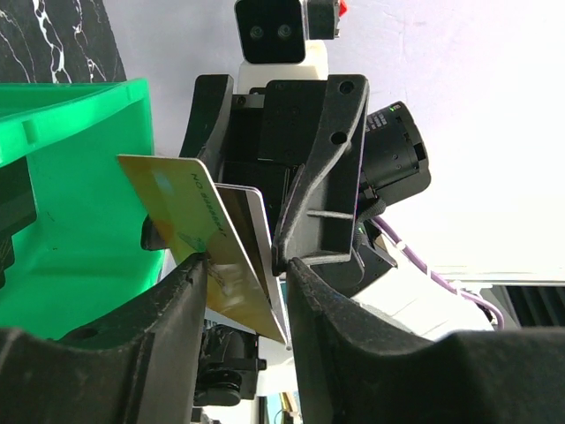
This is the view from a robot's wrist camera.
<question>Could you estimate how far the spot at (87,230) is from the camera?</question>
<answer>9.2 in</answer>
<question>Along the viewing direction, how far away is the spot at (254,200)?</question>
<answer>5.3 in</answer>
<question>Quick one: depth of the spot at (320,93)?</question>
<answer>8.9 in</answer>
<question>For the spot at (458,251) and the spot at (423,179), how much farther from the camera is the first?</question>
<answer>18.3 in</answer>
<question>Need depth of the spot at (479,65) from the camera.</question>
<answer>18.2 in</answer>
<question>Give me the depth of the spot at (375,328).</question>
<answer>3.2 in</answer>
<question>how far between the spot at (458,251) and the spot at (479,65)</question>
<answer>16.2 in</answer>
